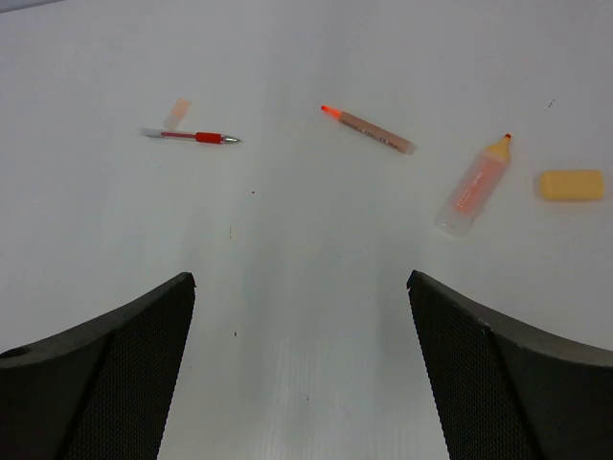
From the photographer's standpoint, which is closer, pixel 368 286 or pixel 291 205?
pixel 368 286

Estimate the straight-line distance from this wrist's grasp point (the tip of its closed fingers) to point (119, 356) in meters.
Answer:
0.074

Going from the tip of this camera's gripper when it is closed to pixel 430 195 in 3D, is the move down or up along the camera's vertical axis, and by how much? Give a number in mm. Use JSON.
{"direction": "up", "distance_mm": 52}

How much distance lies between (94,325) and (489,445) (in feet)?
0.328

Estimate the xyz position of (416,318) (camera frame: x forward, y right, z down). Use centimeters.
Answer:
(14.3, 4.3, 3.4)

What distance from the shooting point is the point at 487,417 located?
87 mm

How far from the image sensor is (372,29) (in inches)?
16.27

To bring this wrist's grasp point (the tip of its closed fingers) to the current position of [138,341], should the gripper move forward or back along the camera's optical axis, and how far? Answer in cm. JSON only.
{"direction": "back", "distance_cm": 4.9}

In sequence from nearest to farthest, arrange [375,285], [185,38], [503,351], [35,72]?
[503,351], [375,285], [185,38], [35,72]

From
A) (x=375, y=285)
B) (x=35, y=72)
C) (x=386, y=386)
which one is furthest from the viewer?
(x=35, y=72)

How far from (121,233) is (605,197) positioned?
44.7cm

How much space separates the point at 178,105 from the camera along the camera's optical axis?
0.445 meters

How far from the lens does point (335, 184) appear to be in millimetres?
355

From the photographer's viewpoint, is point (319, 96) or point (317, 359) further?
point (319, 96)

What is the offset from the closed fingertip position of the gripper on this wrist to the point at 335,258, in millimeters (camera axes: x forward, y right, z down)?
(180, 29, 3)

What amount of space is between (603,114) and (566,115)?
27 millimetres

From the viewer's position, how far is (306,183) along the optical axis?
363 mm

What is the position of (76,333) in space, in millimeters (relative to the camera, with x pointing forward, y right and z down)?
(90, -55, 25)

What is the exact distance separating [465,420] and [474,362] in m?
0.018

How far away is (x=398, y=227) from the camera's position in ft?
1.064

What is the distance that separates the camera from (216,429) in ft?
0.993

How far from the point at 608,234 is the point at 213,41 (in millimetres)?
465

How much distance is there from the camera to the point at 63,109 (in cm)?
49.9

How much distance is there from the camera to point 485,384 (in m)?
0.087

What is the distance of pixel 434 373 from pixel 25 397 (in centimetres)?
10.9

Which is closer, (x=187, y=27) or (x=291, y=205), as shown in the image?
(x=291, y=205)

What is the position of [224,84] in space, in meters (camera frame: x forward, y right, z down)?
(0.438, -0.094, -0.171)
